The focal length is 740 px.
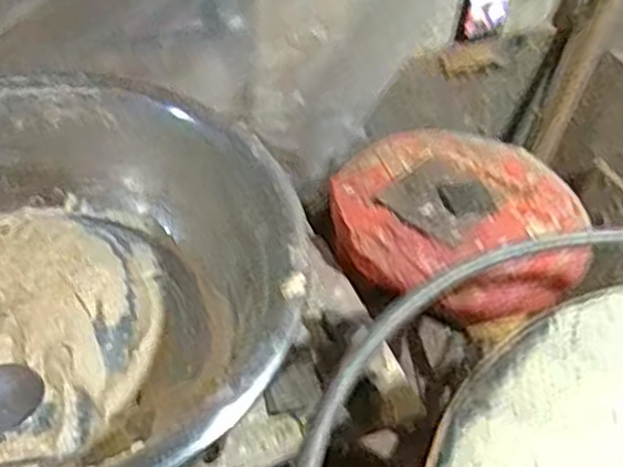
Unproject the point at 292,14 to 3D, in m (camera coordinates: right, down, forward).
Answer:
(-0.029, -0.322, 1.075)

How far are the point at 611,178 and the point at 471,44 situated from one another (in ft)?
1.067

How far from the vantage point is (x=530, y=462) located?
1.952 feet

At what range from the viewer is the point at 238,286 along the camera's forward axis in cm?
89.3

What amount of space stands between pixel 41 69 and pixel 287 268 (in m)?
0.462

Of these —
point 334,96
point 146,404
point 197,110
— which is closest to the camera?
point 146,404

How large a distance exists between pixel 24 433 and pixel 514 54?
3.219 ft

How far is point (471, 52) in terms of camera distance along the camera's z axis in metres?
1.250

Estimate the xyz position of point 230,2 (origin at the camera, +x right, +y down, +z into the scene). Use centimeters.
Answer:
(-11.6, -33.0, 103.3)

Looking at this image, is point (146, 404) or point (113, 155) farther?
point (113, 155)

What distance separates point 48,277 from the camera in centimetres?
89.4

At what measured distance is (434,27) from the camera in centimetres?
115.0

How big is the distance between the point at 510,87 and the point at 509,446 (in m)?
0.861

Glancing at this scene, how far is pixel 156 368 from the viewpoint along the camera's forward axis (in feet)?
2.770

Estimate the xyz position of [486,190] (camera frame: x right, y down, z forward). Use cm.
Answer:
(22.7, -5.8, 101.4)

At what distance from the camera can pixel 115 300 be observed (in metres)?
0.903

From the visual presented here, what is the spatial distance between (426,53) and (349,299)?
1.483 feet

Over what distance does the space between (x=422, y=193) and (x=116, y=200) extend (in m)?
0.414

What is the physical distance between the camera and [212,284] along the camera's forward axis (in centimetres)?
94.3

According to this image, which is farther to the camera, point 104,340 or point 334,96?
point 334,96

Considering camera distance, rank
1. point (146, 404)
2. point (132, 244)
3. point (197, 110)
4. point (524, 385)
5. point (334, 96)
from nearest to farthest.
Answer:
1. point (524, 385)
2. point (146, 404)
3. point (197, 110)
4. point (132, 244)
5. point (334, 96)

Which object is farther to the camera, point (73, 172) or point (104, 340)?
point (73, 172)

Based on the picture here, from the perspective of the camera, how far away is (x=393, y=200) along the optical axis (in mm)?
991
